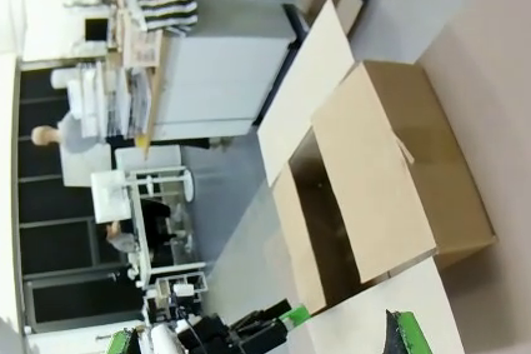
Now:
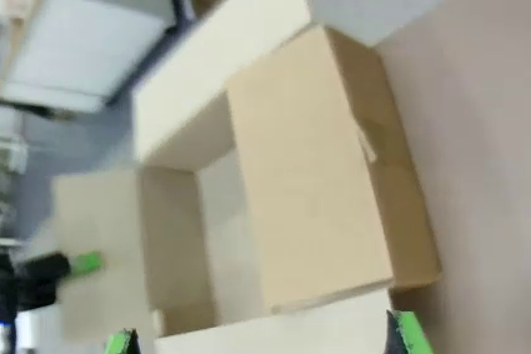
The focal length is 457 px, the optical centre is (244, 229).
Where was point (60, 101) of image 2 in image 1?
[212, 131]
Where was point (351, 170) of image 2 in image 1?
[398, 173]
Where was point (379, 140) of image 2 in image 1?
[421, 143]
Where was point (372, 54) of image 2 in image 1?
[416, 68]
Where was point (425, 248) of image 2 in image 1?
[475, 220]
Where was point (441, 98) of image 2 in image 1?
[471, 94]
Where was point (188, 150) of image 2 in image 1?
[305, 170]
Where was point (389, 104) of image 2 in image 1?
[434, 108]
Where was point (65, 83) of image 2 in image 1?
[211, 114]
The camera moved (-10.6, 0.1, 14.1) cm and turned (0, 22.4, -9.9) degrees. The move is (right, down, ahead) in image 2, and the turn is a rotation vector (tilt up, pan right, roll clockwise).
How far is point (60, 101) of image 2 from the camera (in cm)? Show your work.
In image 1: (212, 131)
Lens distortion: too large to triangulate
Estimated depth: about 267.0 cm
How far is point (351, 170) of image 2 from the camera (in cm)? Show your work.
In image 1: (398, 173)
Lens distortion: too large to triangulate
Estimated depth: about 36.5 cm
